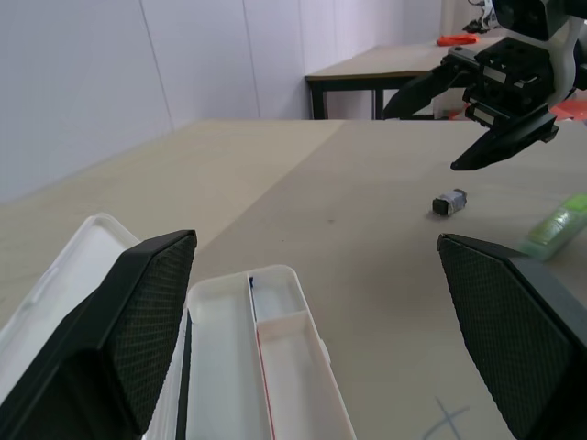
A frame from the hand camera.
i need the depth for the point at (252, 318)
Give it in millimetres. 275
How far from the camera would you say the point at (127, 381) is? Give it in millimetres. 62
I need to know which of the point at (134, 328) and the point at (366, 249) is farther from the camera. point at (366, 249)
